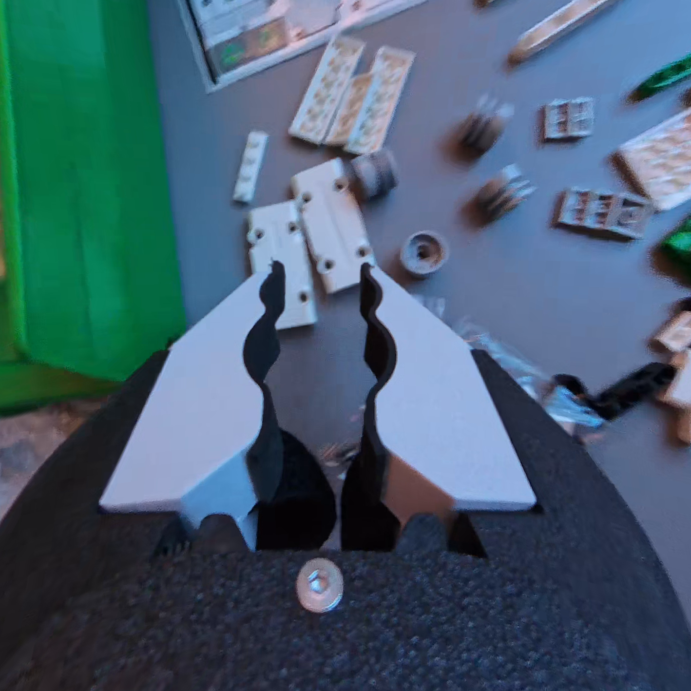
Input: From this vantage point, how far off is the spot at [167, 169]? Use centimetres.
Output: around 18.3 cm
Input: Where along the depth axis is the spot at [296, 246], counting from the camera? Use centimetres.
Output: around 17.3 cm
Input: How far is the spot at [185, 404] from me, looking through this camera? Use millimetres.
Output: around 80 mm
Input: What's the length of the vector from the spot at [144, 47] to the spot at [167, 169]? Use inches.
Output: around 2.2 in
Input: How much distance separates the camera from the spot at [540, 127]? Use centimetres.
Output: around 16.9 cm
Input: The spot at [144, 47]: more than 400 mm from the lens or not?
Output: no
